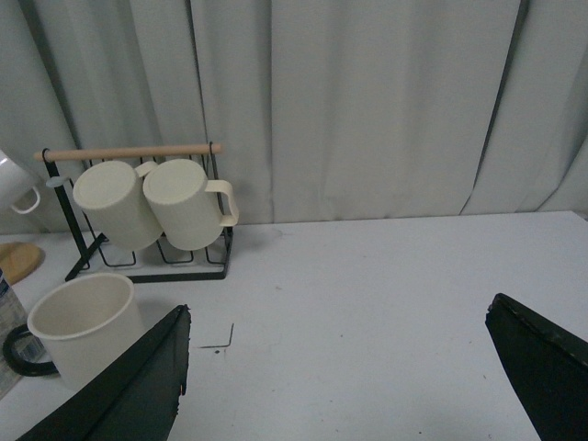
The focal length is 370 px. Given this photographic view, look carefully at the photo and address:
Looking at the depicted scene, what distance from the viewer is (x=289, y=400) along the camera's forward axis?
1.177ft

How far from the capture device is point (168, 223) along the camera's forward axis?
451 mm

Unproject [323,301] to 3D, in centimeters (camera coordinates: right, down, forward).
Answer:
(3.8, 10.1, 48.1)

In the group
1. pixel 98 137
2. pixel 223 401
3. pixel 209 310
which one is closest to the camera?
pixel 223 401

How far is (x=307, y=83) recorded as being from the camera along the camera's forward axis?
0.50 meters

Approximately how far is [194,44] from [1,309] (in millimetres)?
372

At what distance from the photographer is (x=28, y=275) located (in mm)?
537

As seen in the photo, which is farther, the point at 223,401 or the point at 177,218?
the point at 177,218

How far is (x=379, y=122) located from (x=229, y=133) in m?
0.22

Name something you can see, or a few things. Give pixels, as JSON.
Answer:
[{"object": "cup", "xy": [85, 323]}]

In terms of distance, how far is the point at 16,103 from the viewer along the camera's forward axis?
50.6 centimetres

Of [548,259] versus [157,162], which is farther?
[548,259]

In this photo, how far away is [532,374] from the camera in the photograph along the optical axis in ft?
0.27

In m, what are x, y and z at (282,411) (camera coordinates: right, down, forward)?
(-0.012, 0.179, 0.350)

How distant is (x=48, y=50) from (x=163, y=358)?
0.57m

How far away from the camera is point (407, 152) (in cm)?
57.4

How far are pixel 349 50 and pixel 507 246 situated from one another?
390 millimetres

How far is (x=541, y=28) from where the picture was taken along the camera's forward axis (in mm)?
471
